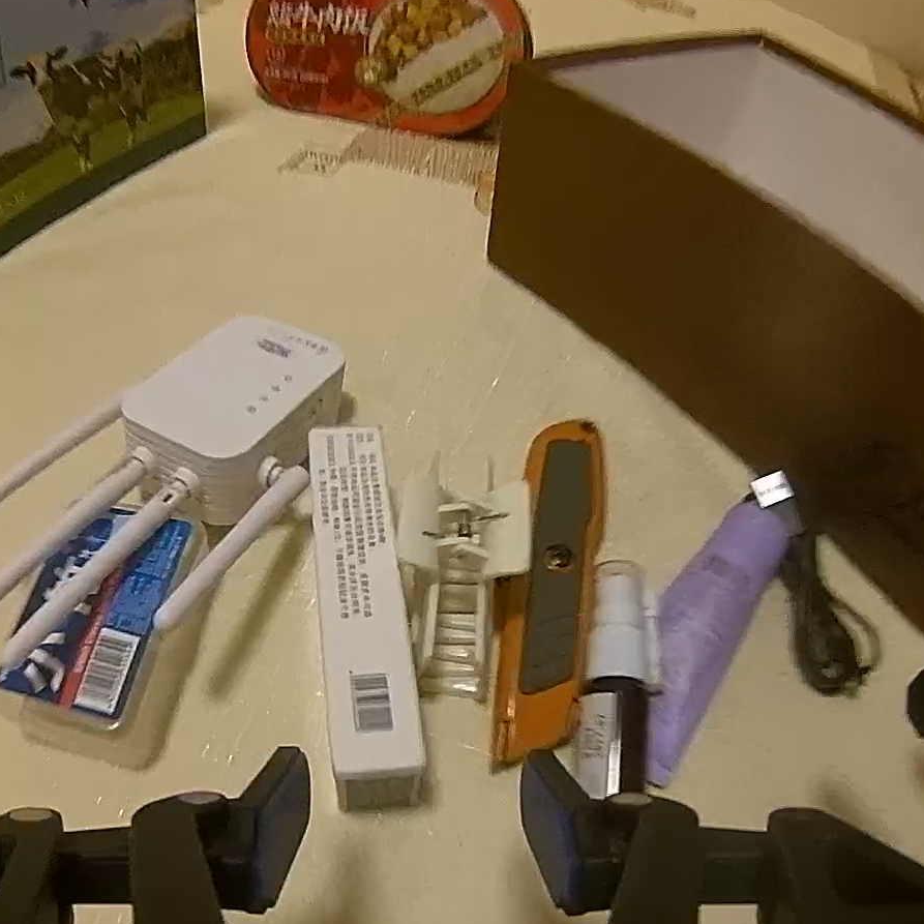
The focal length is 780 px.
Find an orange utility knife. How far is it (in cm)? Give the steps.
Location: (541, 607)
Edges: (502, 586), (592, 599)
Span in the image = √((592 - 502)² + (599 - 586)²) = 91 px
Real span ≈ 3.3 cm
Distance from the camera = focal length × real span / span in the image = 780 × 3.3 / 91 = 28.3 cm
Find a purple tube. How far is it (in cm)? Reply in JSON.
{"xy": [708, 607], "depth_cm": 26.4}
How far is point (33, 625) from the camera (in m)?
0.214
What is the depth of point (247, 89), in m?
0.510
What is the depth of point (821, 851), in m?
0.080
